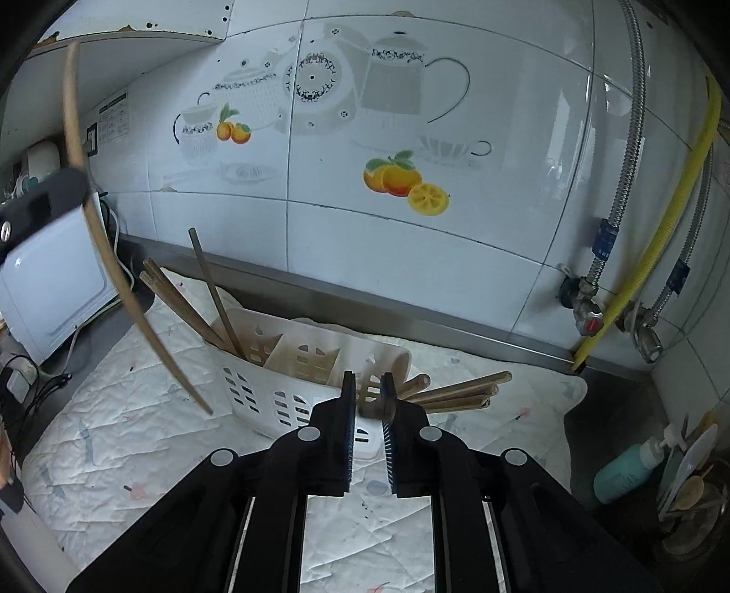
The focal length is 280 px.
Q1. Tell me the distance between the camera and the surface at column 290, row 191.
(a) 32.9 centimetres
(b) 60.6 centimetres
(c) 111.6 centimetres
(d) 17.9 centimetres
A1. a

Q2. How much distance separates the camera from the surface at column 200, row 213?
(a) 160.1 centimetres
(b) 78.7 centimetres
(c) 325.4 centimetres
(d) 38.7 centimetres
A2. d

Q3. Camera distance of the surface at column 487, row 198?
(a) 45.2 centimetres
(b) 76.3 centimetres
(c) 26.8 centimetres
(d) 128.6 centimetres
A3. c

